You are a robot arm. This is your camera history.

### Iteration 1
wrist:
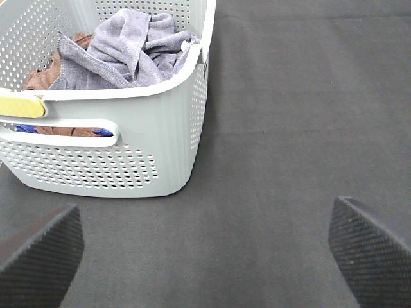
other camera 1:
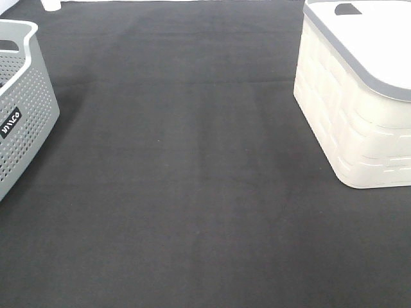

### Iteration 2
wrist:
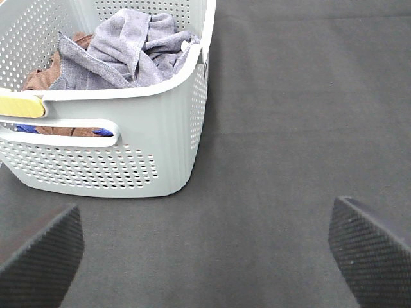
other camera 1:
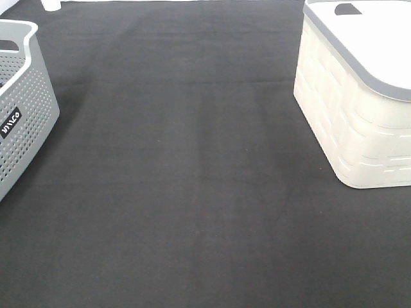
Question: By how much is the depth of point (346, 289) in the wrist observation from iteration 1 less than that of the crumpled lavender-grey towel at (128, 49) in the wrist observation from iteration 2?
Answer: 12.4 cm

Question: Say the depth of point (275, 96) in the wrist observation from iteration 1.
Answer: 53.0 cm

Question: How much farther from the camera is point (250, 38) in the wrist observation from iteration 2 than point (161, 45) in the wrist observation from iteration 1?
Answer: 13.2 cm

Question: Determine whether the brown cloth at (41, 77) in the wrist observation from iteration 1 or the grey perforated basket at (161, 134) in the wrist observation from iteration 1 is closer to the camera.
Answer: The grey perforated basket

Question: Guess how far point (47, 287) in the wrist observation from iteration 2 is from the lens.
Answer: 9.5 cm

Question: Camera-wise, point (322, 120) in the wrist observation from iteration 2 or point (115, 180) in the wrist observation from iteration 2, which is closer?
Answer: Point (115, 180) in the wrist observation from iteration 2

